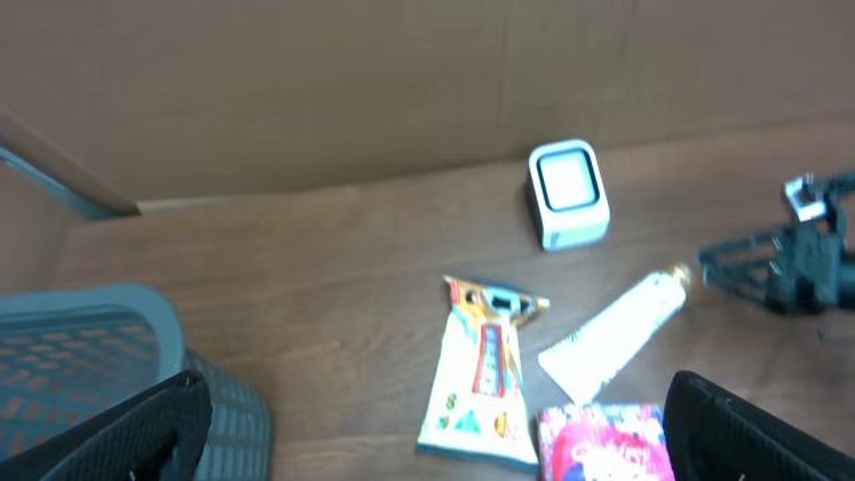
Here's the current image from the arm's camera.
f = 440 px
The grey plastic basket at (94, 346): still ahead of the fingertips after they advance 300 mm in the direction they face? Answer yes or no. No.
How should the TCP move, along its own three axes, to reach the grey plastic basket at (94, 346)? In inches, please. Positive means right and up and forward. [-12.4, -7.7, 9.8]
